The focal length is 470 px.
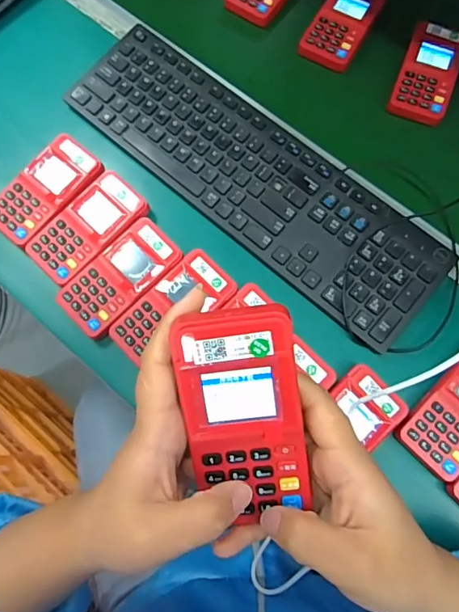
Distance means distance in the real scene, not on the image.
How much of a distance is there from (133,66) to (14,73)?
14.8cm

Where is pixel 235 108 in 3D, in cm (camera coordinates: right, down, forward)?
(0.7, -21.1, 49.5)

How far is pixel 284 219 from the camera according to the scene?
468 millimetres

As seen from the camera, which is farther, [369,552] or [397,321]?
[397,321]

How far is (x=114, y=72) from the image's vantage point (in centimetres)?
51.2

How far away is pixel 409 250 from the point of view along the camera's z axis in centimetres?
45.4

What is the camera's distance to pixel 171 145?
494mm

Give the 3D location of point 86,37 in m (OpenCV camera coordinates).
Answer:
(-0.171, -0.321, 0.551)

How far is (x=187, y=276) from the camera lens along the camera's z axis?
0.451m

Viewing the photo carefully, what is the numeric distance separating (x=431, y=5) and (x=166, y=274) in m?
0.540

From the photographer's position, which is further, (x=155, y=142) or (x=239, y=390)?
(x=155, y=142)

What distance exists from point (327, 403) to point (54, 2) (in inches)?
23.10

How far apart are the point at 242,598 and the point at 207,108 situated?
0.459 m

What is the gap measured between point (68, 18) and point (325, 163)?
14.29 inches

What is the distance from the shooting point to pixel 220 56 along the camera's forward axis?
547mm

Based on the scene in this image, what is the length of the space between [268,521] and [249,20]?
0.545 meters

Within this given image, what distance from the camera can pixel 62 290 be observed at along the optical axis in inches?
17.89

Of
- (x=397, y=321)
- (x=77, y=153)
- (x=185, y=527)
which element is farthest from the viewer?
(x=77, y=153)

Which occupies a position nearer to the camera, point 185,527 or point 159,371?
point 185,527

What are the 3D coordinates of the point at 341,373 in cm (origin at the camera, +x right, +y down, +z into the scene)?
(10.6, 6.4, 44.5)

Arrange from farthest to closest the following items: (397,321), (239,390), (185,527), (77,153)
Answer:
(77,153), (397,321), (239,390), (185,527)

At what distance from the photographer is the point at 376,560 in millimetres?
219

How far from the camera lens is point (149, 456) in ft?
0.774
